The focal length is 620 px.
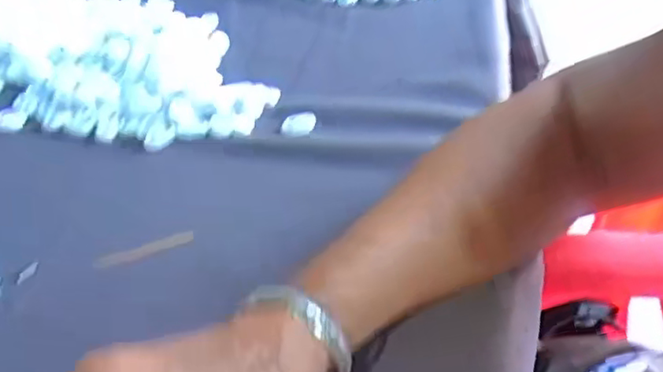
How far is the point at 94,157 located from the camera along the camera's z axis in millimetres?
424

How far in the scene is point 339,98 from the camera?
0.453m

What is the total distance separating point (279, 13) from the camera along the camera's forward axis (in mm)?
555

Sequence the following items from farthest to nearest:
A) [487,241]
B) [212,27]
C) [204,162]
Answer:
1. [212,27]
2. [204,162]
3. [487,241]

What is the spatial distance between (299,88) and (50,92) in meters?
0.187

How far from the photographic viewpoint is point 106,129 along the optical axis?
1.442ft

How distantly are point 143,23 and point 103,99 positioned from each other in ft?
0.296

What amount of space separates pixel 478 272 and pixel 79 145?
0.291m

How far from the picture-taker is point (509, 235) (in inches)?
12.42

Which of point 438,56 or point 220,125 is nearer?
point 220,125

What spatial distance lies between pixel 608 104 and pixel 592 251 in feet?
0.324

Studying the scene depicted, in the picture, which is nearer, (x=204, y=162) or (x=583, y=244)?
(x=583, y=244)

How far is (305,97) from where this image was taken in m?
0.459

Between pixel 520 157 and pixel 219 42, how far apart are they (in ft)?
0.966

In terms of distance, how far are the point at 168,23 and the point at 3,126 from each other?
16.1 cm

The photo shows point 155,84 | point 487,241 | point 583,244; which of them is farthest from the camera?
point 155,84

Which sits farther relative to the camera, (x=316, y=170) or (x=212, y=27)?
(x=212, y=27)

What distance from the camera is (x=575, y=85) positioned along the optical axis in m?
0.330

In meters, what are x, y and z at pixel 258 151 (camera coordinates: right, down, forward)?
(-0.049, -0.023, 0.416)

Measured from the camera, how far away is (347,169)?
1.327ft

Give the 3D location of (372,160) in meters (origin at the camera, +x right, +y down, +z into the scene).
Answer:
(0.027, -0.017, 0.405)

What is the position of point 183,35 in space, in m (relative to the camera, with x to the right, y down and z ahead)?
(-0.123, -0.125, 0.513)

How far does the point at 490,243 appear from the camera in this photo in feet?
1.016
